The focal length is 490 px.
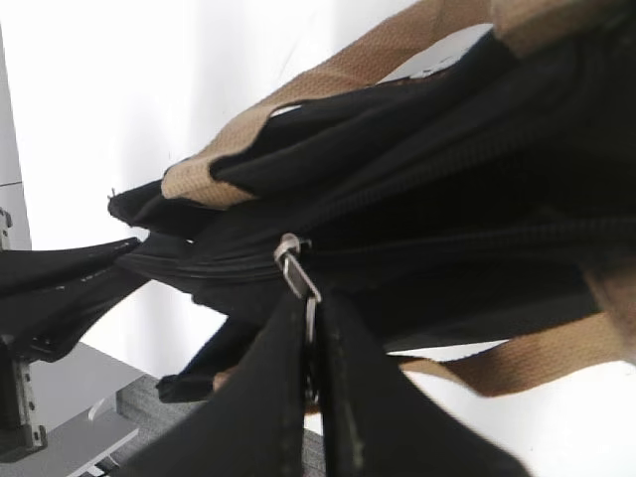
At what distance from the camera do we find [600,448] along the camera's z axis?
32.8 cm

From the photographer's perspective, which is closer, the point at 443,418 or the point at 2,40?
the point at 443,418

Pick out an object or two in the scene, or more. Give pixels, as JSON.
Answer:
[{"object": "zipper", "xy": [458, 236]}]

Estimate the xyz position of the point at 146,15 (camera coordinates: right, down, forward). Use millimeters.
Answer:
(-146, -173, 414)

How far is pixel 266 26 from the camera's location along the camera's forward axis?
35.8cm

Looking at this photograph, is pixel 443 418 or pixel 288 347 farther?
pixel 288 347

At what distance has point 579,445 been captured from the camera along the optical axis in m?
0.335

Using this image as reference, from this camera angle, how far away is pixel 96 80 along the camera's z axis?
0.468m

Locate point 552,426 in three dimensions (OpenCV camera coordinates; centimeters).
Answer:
(16.1, 14.3, 34.1)

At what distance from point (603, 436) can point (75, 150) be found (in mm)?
531

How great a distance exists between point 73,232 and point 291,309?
21.12 inches

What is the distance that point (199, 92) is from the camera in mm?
409

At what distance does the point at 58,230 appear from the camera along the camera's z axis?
0.575 metres

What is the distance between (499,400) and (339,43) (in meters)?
0.279

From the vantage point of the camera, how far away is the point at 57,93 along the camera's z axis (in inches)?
19.87

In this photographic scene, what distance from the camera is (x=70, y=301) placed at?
0.225 m

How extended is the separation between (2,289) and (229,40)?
9.59 inches

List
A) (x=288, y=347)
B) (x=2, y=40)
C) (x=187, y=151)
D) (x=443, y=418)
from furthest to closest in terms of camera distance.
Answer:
1. (x=2, y=40)
2. (x=187, y=151)
3. (x=288, y=347)
4. (x=443, y=418)
